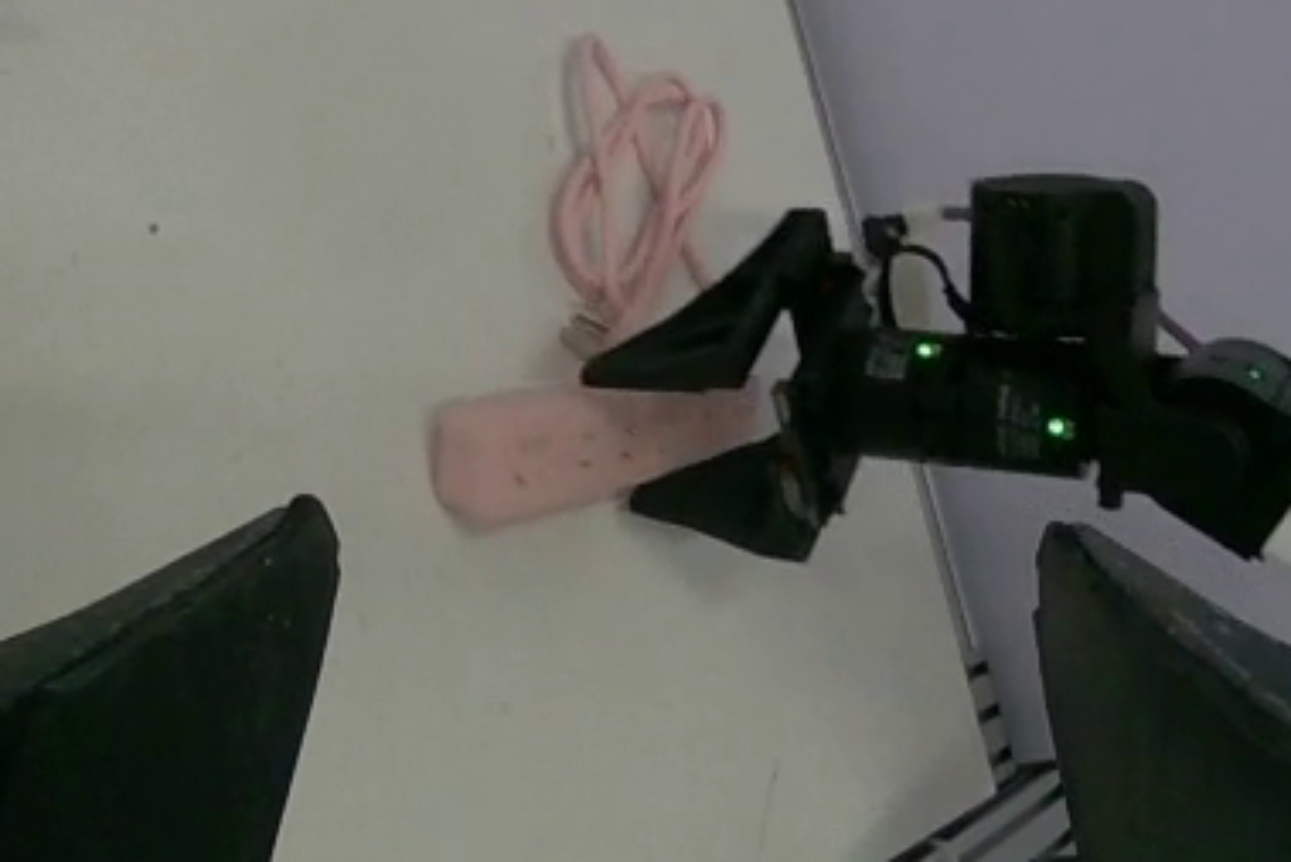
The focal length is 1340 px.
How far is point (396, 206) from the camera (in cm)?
57.3
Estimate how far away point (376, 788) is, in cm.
48.3
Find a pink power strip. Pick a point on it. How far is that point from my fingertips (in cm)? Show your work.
Where the fingertips would meet: pixel (681, 542), depth ≈ 14.9 cm
Pink power strip: pixel (516, 458), depth ≈ 56.1 cm
Forward = object depth - fingertip depth = 56.1 - 14.9 = 41.2 cm
Right of the fingertips ≈ -8.6 cm
Down from the fingertips ≈ 1.4 cm
Distance = √(forward² + right² + down²) = √(41.2² + (-8.6)² + 1.4²) = 42.1 cm
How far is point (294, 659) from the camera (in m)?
0.14
